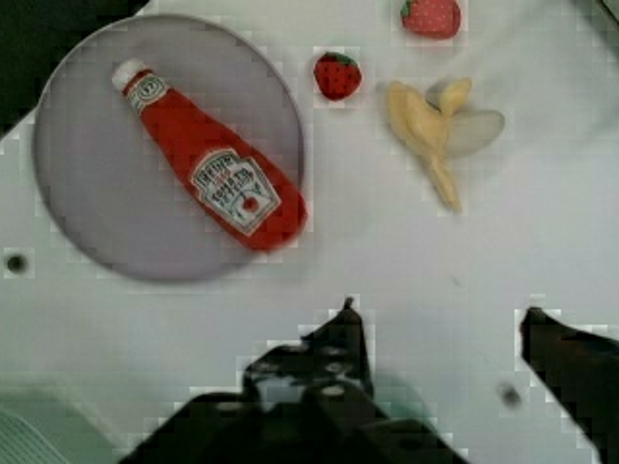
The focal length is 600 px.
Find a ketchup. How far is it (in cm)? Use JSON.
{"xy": [209, 169], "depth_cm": 48.6}
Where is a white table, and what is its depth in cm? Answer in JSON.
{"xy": [492, 240], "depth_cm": 55.8}
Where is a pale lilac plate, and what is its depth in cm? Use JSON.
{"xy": [105, 211], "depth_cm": 52.3}
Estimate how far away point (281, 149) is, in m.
0.54
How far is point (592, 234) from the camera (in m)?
0.56
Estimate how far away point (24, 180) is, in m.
0.53
